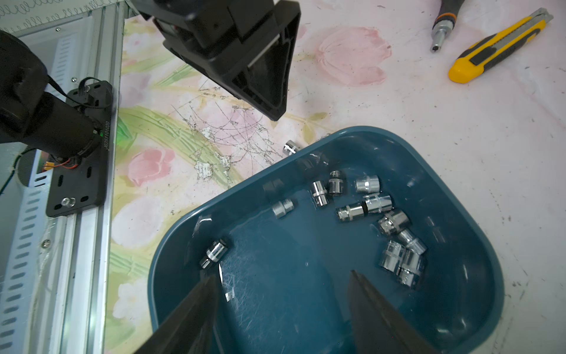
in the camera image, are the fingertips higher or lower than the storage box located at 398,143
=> Lower
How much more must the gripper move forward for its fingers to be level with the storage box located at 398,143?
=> 10.5 cm
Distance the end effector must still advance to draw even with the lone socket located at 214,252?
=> 8.9 cm
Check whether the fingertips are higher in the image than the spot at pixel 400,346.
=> Yes
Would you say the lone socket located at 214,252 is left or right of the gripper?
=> Left
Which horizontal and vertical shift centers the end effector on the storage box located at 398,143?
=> 10.3 cm to the right and 3.2 cm up
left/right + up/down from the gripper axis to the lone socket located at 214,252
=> 7.0 cm to the left and 7.5 cm down
